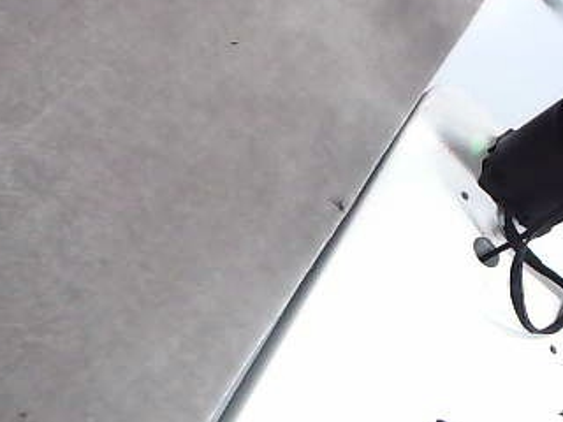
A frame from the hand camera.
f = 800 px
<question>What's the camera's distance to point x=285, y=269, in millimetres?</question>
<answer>approx. 399 millimetres</answer>
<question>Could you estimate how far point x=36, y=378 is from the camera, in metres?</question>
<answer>approx. 0.306 metres</answer>
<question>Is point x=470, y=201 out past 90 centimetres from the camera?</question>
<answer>no</answer>
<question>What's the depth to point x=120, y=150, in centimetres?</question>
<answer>approx. 37.4 centimetres</answer>
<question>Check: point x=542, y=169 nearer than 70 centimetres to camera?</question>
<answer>yes</answer>
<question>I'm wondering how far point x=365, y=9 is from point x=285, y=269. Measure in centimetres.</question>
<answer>approx. 20.9 centimetres</answer>
